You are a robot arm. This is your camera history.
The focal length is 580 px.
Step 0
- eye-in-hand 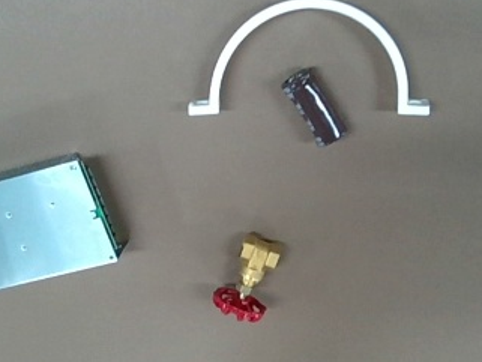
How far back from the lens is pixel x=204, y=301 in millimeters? 574 mm
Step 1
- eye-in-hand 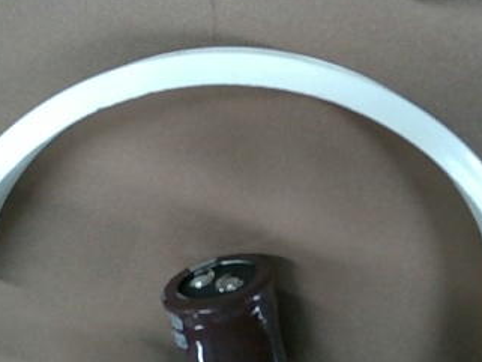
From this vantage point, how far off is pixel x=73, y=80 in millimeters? 153 mm
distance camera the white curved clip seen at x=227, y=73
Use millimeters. 127 mm
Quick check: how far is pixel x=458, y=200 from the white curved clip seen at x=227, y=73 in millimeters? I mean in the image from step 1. 74 mm
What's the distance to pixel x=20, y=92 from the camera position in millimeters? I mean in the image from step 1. 155 mm
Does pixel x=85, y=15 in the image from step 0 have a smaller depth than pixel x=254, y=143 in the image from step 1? no
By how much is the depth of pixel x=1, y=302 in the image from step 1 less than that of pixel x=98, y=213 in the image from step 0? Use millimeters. 334 mm
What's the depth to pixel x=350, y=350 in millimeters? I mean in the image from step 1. 171 mm
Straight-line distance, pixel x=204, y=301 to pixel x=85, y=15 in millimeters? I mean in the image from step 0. 285 mm
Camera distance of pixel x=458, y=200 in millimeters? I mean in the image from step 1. 155 mm
